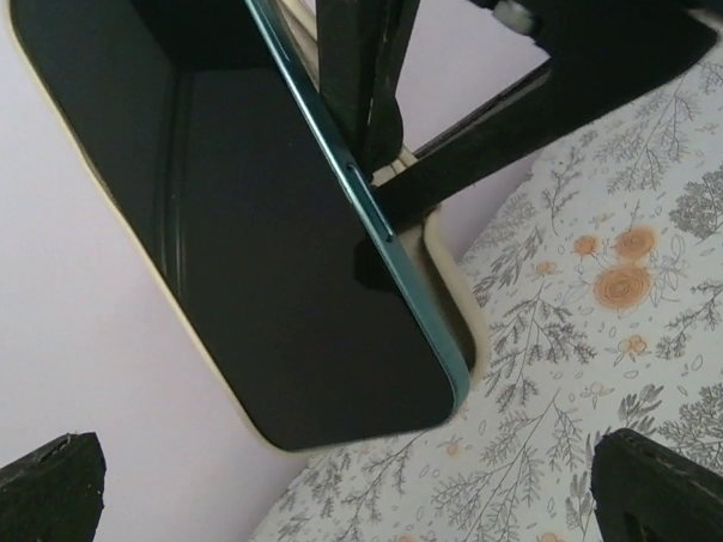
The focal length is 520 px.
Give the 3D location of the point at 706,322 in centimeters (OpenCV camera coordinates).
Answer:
(22.4, 3.4, 34.5)

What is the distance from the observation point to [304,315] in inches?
4.91

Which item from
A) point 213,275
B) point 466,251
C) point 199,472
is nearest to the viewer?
point 213,275

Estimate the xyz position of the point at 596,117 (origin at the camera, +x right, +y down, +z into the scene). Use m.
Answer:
(0.037, -0.024, 0.084)

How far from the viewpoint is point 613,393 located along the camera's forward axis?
1.163ft

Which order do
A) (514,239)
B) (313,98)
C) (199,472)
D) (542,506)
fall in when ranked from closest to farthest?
1. (313,98)
2. (542,506)
3. (199,472)
4. (514,239)

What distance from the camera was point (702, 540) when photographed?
6.9cm

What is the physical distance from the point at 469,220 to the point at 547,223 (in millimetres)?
78

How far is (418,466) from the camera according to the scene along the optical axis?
41.4 centimetres

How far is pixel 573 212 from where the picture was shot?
0.470 metres

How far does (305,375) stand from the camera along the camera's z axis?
131 mm

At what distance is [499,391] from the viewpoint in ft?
1.340

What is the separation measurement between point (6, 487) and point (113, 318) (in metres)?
0.339

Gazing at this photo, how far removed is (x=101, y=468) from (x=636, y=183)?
0.465m

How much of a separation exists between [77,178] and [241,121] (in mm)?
284

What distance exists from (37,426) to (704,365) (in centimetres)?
45.8

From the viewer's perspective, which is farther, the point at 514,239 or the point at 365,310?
the point at 514,239

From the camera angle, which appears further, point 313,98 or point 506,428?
point 506,428

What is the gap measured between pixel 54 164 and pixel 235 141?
28.1 centimetres

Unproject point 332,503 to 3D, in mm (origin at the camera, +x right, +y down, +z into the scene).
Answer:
(-26, 200, 444)

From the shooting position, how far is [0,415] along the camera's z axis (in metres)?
0.353

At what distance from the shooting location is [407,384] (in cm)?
11.8

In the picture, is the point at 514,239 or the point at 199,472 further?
the point at 514,239
